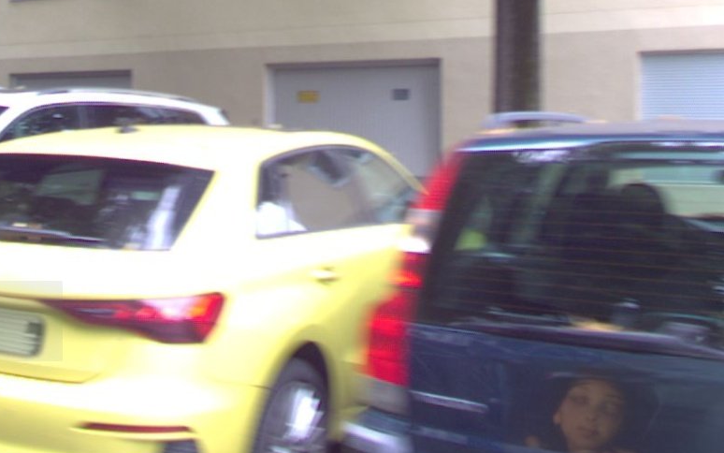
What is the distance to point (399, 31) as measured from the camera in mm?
13589

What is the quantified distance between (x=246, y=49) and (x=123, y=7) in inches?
102

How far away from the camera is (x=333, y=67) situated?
1414cm

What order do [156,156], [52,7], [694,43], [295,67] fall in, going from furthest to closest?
1. [52,7]
2. [295,67]
3. [694,43]
4. [156,156]

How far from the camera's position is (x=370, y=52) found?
45.2 ft

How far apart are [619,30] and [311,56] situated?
4426mm

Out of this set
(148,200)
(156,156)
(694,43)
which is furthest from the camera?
(694,43)

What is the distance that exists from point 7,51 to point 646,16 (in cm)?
1107

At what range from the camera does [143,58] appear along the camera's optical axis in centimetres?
1536

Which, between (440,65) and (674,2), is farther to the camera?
(440,65)

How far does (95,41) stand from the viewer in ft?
51.6

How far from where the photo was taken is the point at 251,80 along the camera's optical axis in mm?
14596

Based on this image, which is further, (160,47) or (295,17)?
(160,47)

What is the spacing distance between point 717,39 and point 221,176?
10.2m

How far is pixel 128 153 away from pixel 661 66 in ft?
33.9

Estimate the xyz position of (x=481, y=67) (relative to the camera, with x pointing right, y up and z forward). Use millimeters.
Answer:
(1637, 2141, 13176)

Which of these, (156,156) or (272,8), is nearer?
(156,156)

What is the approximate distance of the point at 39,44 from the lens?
16.2 meters

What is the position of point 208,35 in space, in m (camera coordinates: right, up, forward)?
(-2.50, 3.00, 14.83)

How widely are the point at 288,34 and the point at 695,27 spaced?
5692mm

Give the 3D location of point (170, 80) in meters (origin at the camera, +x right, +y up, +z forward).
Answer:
(-3.19, 2.33, 15.19)

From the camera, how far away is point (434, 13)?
13.4 metres

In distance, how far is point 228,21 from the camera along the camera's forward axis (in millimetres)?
14646
